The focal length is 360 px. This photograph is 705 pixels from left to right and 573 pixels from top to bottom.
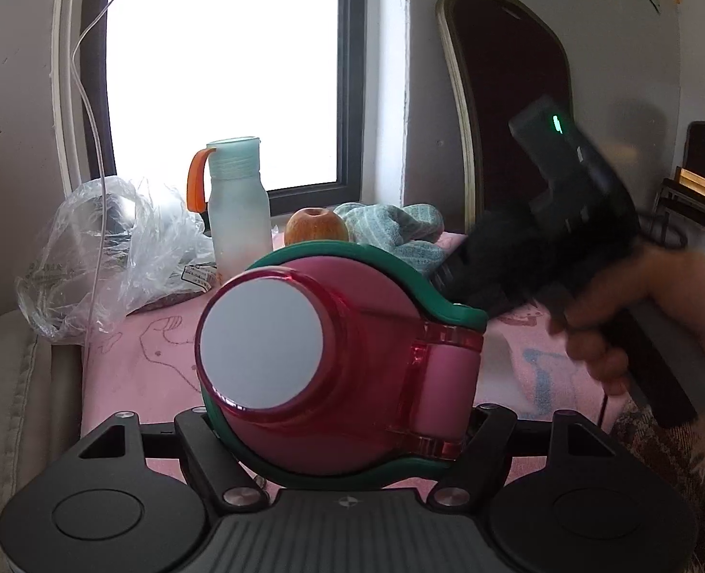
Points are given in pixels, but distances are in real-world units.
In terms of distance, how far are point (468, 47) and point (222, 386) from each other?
0.593 metres

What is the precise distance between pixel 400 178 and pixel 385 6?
12.57 inches

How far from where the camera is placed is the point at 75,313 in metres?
0.283

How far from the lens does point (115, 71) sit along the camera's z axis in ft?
1.321

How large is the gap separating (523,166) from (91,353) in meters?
0.691

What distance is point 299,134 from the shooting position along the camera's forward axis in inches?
23.68

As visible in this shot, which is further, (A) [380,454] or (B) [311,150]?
(B) [311,150]

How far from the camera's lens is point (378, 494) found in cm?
5.9

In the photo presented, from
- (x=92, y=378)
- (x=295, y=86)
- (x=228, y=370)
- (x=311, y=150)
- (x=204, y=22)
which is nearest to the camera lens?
(x=228, y=370)

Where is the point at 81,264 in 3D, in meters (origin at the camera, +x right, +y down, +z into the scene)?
(-0.296, -0.028, 0.308)

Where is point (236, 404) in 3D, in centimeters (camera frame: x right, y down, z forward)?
(-2.5, 2.5, 7.1)

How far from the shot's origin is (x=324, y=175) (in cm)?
65.6

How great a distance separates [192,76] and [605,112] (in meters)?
0.979

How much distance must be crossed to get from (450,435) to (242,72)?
61.9cm

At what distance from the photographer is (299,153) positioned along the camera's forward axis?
2.025 feet

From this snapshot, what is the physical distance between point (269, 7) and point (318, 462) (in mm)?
663

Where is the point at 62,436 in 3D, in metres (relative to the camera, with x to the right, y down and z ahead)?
(-0.298, 0.149, 0.252)

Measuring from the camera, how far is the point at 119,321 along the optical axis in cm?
29.4

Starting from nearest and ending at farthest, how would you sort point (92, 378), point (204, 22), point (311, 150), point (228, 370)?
point (228, 370), point (92, 378), point (204, 22), point (311, 150)

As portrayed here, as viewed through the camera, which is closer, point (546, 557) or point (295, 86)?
point (546, 557)

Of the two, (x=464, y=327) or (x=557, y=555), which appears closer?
(x=557, y=555)

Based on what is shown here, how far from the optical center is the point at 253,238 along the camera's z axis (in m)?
0.347

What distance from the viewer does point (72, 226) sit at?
0.299m
